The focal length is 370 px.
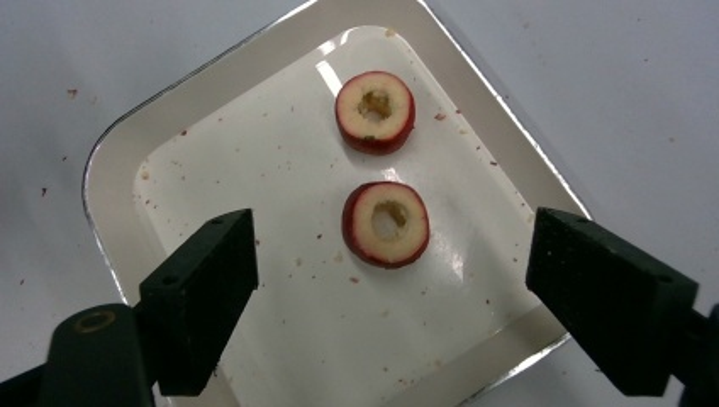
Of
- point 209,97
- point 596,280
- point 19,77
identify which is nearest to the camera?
point 596,280

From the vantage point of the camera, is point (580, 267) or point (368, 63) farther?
point (368, 63)

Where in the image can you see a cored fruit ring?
(387, 223)

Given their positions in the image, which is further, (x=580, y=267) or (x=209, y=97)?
(x=209, y=97)

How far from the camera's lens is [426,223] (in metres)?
0.121

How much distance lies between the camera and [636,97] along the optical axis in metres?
0.143

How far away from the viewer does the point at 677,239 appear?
0.132m

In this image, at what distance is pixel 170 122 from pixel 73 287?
0.079 metres

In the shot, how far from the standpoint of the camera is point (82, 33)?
0.175 metres

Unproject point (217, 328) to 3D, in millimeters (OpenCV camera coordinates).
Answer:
(-29, 26, 76)

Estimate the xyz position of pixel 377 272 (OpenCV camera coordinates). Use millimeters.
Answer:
(7, 26, 137)

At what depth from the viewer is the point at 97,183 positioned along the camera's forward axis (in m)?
0.142

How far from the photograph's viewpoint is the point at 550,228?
8.7 cm

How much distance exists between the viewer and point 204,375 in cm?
6.9

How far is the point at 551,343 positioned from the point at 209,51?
17.7 centimetres

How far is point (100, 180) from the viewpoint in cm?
14.3

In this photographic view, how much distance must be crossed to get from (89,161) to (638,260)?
17.3 cm

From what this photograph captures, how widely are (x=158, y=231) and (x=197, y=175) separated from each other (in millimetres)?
28
